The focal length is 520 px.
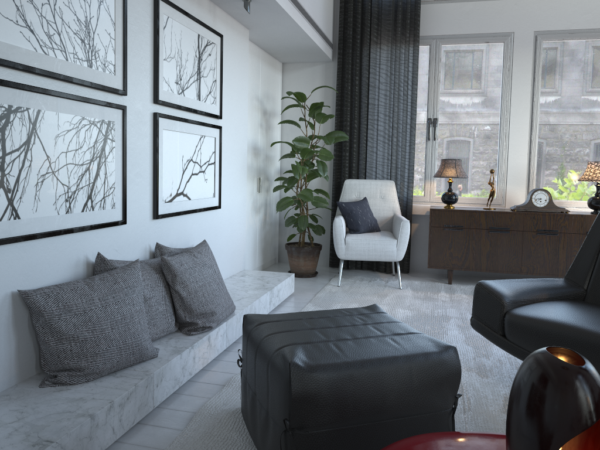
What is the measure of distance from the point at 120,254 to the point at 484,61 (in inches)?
138

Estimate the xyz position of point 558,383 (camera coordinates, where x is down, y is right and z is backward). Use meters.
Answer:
(0.27, 0.39, -0.79)

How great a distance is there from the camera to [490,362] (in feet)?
8.09

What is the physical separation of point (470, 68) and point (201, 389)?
3.58 meters

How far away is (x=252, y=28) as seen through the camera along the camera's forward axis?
3684 mm

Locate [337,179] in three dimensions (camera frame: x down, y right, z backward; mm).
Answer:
(-228, 337, -4701)

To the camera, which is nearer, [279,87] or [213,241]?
[213,241]

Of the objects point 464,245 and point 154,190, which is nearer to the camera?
point 154,190

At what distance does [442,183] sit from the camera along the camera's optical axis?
4.60m

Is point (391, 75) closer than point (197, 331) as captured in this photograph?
No

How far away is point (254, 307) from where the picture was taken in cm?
290

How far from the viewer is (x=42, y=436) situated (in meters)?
1.42

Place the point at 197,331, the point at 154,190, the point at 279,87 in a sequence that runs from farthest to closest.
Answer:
the point at 279,87
the point at 154,190
the point at 197,331

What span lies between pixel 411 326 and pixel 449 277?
1.28 meters

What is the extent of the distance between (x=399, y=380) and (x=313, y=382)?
26cm

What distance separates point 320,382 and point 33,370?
1.08 metres

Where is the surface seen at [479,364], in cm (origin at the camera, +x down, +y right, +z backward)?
(75, 84, -244)

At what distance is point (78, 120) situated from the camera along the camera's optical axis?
78.1 inches

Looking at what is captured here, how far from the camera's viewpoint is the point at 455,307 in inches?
136

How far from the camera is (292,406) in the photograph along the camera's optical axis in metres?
1.39

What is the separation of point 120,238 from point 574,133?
12.3 feet

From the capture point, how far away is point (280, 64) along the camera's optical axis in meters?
4.84

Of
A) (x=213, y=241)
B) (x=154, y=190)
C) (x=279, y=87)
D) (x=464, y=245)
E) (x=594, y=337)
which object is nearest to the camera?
(x=594, y=337)
